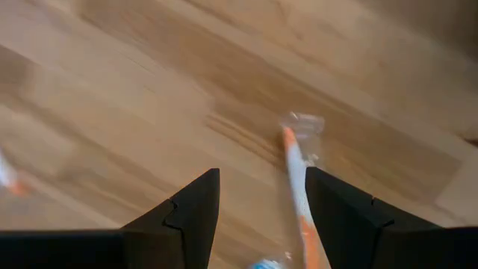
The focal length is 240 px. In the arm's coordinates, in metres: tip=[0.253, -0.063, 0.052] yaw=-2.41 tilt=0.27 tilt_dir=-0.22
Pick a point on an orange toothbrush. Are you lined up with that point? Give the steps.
Orange toothbrush: at (296, 179)
Spot straight below the gripper: (273, 147)
Gap right in the image ≈ 0.017 m
Gap up in the image ≈ -0.022 m
Image right, in the arm's axes = (cos(yaw), sin(yaw)) = (cos(-2.41), sin(-2.41)) = (-0.744, -0.668)
Image up, in the arm's axes = (-sin(yaw), cos(yaw)) = (0.668, -0.744)
Move = gap right × image right + gap up × image up = 0.017 × (-0.744, -0.668) + (-0.022) × (0.668, -0.744) = (-0.027, 0.005) m
Target = tip + move = (0.253, -0.063) + (-0.027, 0.005) = (0.226, -0.058) m
Length of the move = √((-0.027)² + 0.005²) = 0.027 m
Lined up (within 0.02 m)? 0.027 ≥ 0.02, so no
